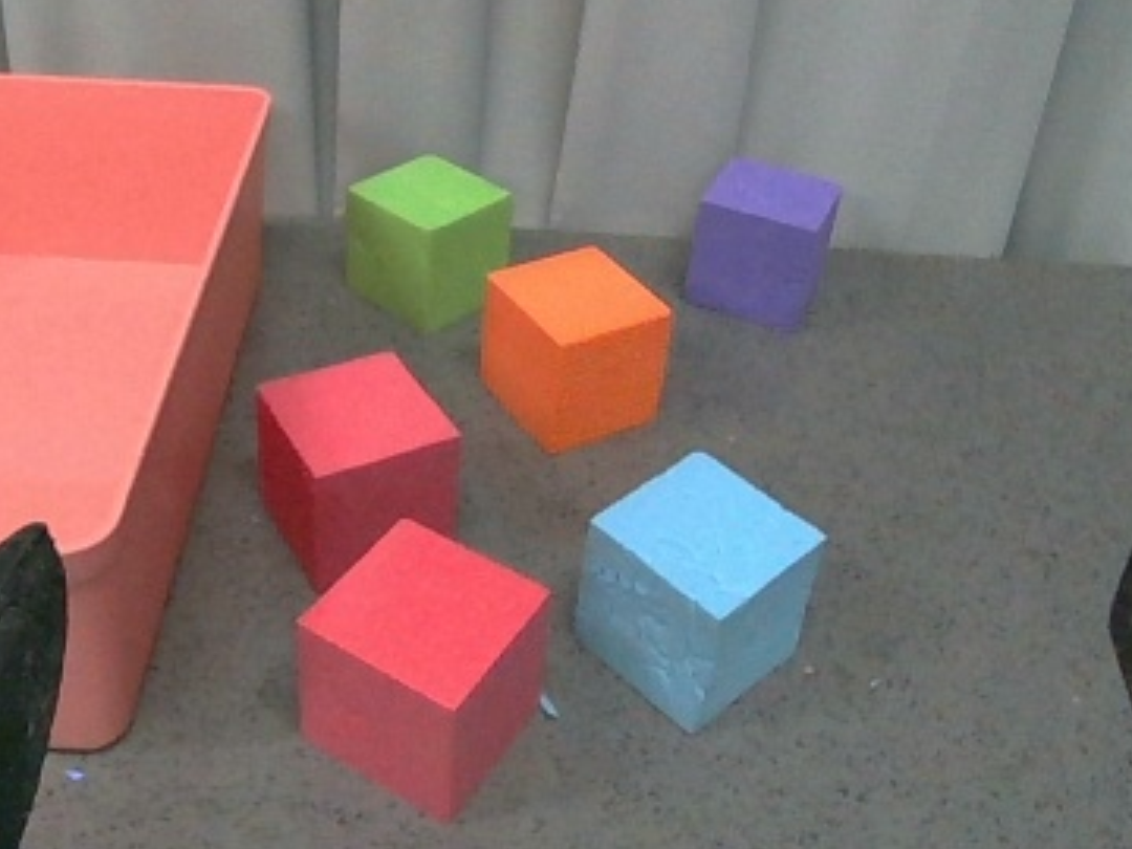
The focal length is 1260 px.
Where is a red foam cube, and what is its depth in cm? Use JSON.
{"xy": [419, 665], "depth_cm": 37.7}
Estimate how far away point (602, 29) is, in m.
0.651
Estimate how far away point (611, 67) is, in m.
0.664
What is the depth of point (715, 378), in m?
0.614
